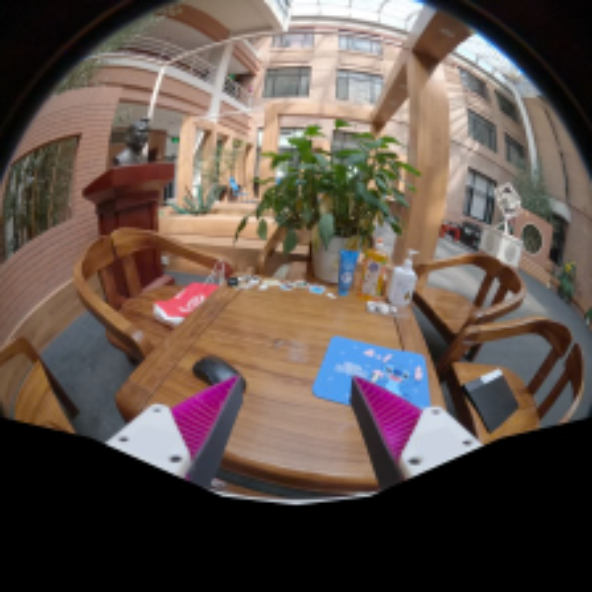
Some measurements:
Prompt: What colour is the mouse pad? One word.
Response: Blue

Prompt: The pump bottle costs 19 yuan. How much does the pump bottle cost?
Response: The pump bottle costs 19 yuan.

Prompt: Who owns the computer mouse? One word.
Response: Unknown

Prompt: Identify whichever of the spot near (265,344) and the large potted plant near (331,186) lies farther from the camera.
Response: the large potted plant

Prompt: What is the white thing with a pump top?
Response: A pump bottle

